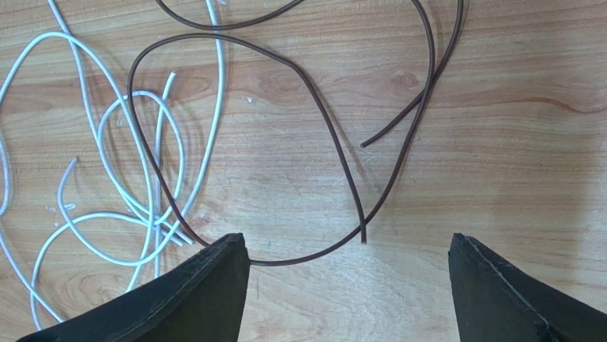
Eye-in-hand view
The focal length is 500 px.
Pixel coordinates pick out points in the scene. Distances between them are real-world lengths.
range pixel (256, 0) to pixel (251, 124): 4.8 cm
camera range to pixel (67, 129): 25.0 cm
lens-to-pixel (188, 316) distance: 9.8 cm
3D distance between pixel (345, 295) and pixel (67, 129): 15.6 cm
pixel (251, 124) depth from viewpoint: 20.7 cm
